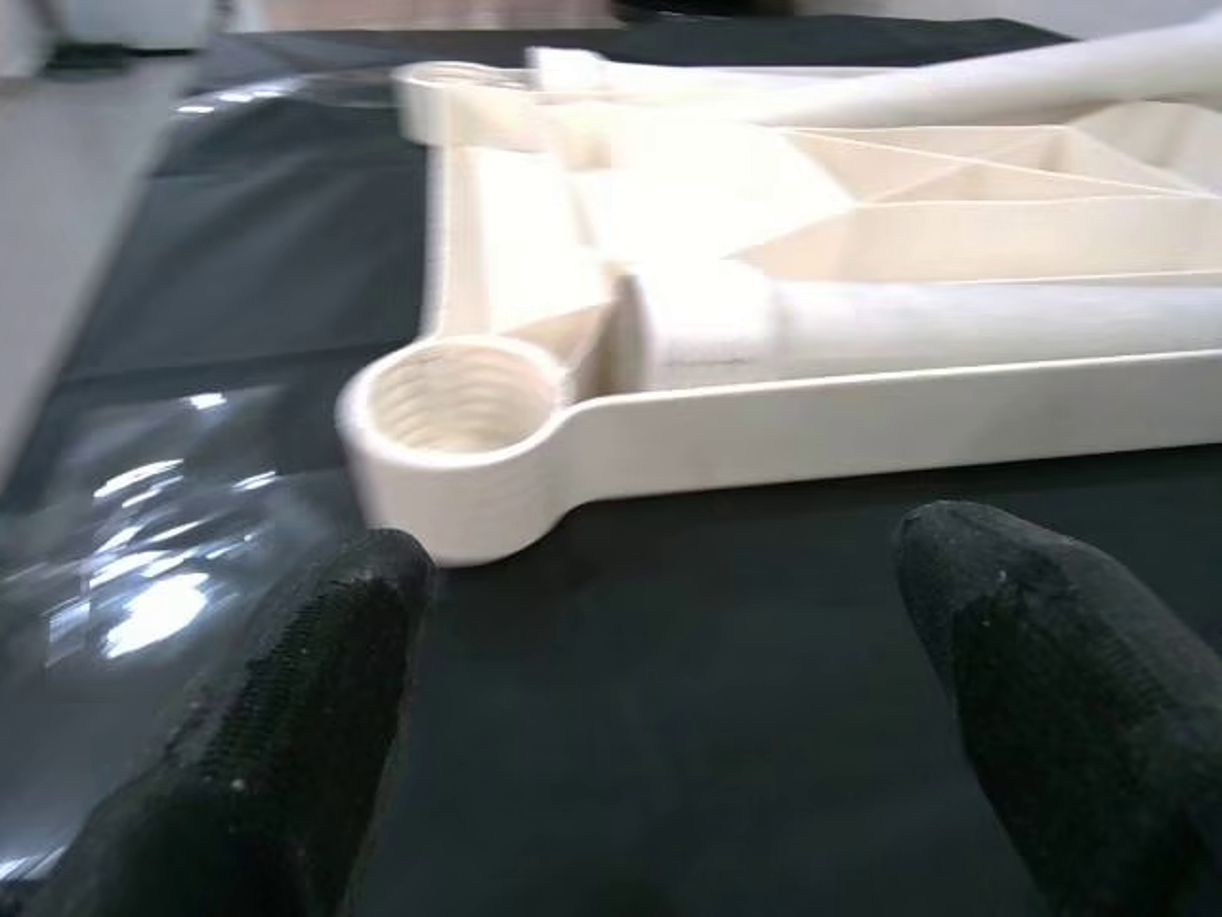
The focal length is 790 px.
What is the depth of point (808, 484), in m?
0.235
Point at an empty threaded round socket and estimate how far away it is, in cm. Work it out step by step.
Position in the image: (459, 404)
Edges: (455, 337), (455, 560)
Size in pixels = 560 - 337 = 223 px
Physical size ~ 5.8 cm
Distance from the camera = focal length * physical size / size in pixels = 790 * 5.8 / 223 = 20.5 cm
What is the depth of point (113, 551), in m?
0.209
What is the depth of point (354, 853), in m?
0.074
